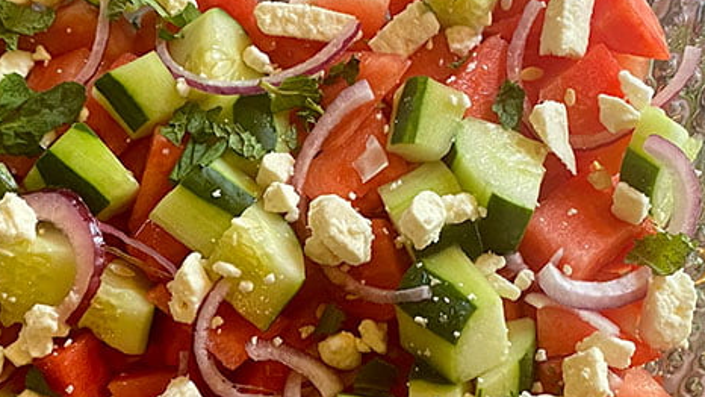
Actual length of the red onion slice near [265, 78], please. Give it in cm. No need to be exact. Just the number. 6
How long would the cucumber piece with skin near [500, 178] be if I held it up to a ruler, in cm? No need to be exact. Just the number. 4
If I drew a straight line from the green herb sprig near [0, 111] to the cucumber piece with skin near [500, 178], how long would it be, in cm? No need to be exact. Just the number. 17
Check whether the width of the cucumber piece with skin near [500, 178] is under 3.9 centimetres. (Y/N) Y
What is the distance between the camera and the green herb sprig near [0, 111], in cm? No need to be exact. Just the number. 58
